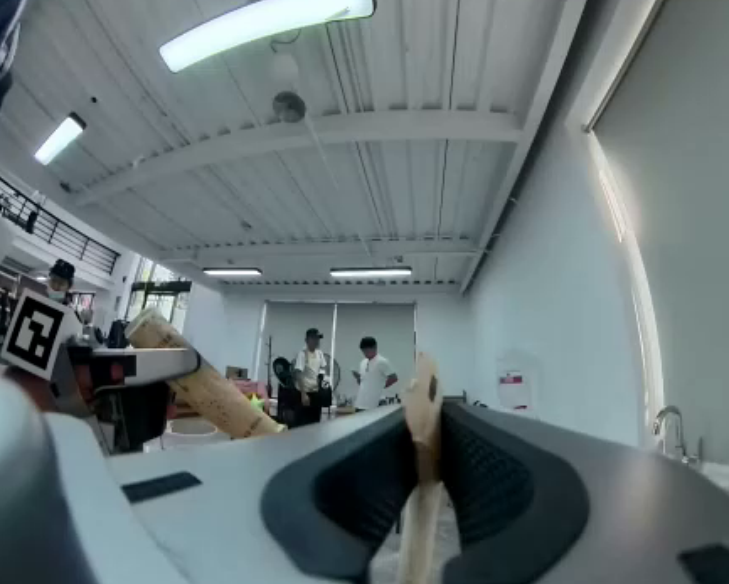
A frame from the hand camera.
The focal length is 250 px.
How far back from the lens is the point at (568, 238)?
=> ~1.19 m
Report the depth value at the point at (605, 323).
=> ~0.86 m
Depth check: which is nearer the camera, the point at (278, 212) or the point at (201, 175)?
=> The point at (201, 175)
The point at (293, 199) is further than the point at (588, 90) by how much?
=> ~2.09 m
How far off is the point at (293, 199) from the point at (278, 212)?
=> ~0.41 m
Please tell me the depth of the point at (251, 288) as seen from the camera.
=> ~5.55 m
